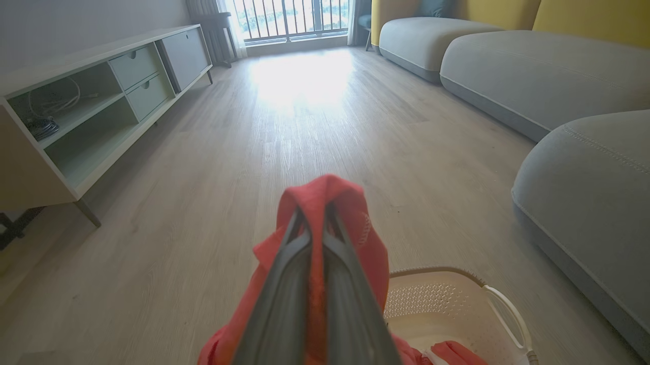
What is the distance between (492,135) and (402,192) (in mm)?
636

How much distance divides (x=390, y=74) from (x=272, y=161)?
148.3cm

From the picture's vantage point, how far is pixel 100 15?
4.908ft

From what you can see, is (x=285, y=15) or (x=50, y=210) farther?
(x=285, y=15)

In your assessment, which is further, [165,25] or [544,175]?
[165,25]

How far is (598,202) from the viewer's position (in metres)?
0.448

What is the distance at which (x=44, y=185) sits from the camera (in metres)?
0.730

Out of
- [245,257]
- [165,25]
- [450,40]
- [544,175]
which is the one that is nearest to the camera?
[544,175]

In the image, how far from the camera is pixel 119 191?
1.100 metres

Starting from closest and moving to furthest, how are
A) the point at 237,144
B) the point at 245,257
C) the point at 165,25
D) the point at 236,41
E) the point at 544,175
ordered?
the point at 544,175
the point at 245,257
the point at 237,144
the point at 165,25
the point at 236,41

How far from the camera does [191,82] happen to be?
1826mm

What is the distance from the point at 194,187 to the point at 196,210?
164mm

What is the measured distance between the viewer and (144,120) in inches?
49.05

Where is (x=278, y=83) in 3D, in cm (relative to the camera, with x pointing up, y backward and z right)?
(81.7, -221.7, -39.3)

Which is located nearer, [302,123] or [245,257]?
[245,257]

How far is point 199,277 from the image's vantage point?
703 mm

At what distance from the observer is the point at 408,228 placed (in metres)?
0.772

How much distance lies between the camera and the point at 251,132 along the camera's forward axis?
145.4cm

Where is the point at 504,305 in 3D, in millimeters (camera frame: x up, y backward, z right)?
(-221, -405, 306)

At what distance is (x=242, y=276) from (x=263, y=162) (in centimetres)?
58.9

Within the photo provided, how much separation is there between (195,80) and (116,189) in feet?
3.641

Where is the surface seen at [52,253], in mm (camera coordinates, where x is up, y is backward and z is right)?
(-278, -834, -957)

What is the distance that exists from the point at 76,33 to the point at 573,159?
2186mm
